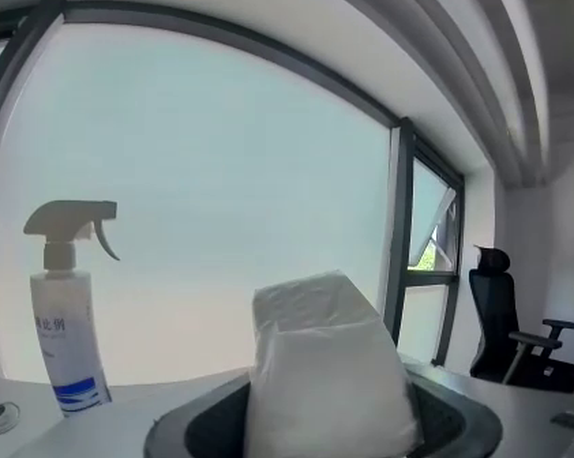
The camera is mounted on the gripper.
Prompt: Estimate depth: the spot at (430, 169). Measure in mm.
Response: around 1189 mm

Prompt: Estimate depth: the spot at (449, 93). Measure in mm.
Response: around 760 mm

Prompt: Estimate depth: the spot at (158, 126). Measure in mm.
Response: around 575 mm

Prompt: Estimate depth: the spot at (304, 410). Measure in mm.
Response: around 65 mm

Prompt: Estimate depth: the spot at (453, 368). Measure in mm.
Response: around 1041 mm

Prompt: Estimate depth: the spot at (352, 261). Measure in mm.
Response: around 869 mm

